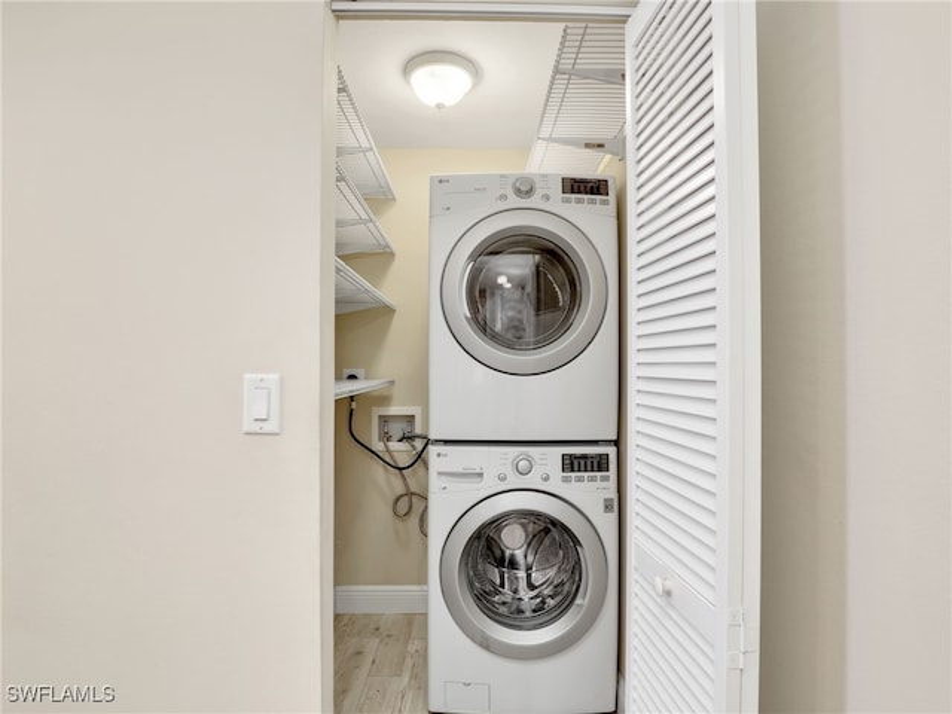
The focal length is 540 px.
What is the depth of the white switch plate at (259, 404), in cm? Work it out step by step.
Opposite edges: (261, 373), (261, 434)
Actual span ≈ 12.7 cm
Apparent span = 434 - 373 = 61 px
Depth = focal length × actual span / apparent span = 540 × 12.7 / 61 = 112.4 cm
